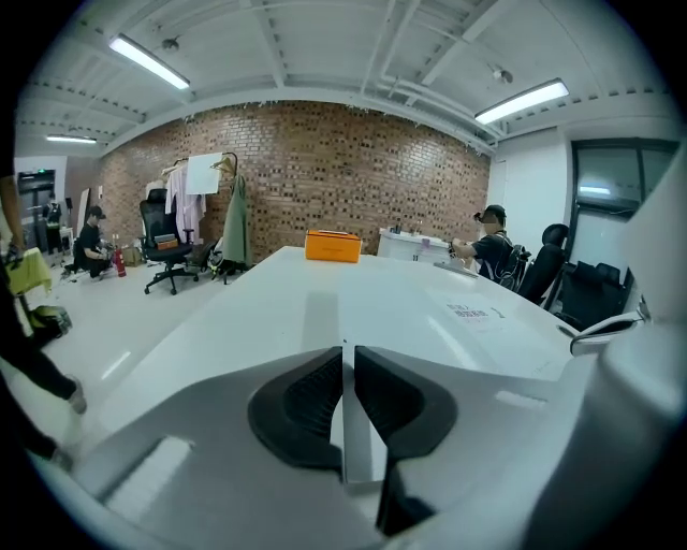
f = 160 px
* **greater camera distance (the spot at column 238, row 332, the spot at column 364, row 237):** The spot at column 364, row 237.
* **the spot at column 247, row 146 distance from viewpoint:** 1.64 metres.
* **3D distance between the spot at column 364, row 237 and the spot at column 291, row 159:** 1.41 metres.
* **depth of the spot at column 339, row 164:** 1.84 metres.
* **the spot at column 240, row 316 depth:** 0.17 metres.
